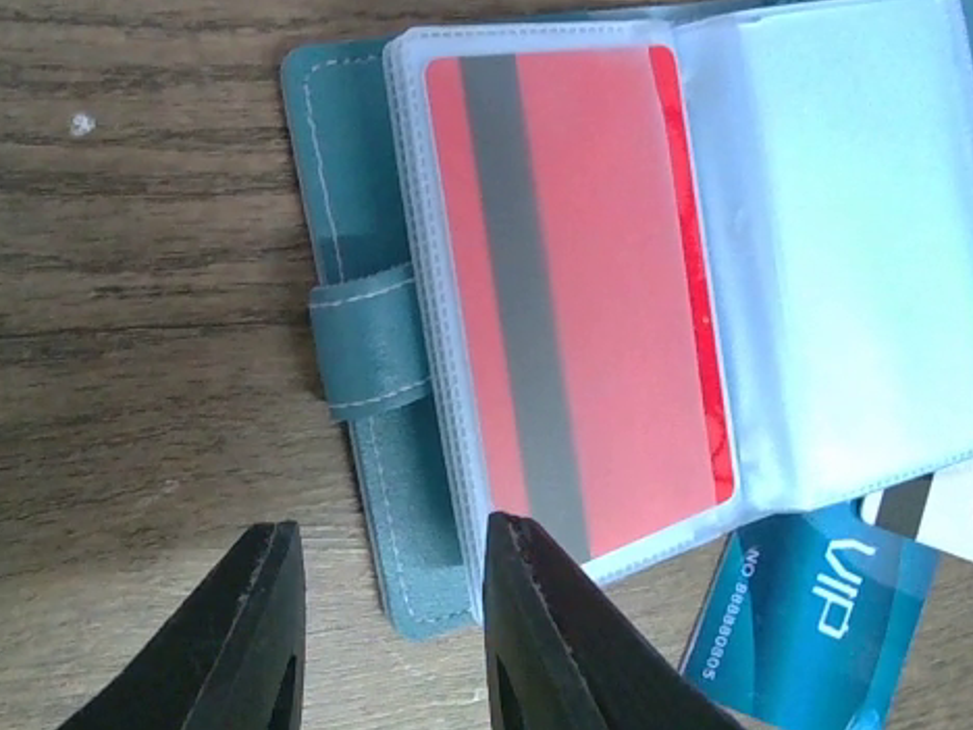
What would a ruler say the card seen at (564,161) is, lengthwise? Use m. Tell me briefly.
Estimated 0.084 metres.
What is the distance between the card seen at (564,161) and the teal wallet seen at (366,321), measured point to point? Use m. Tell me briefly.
Estimated: 0.043 metres.
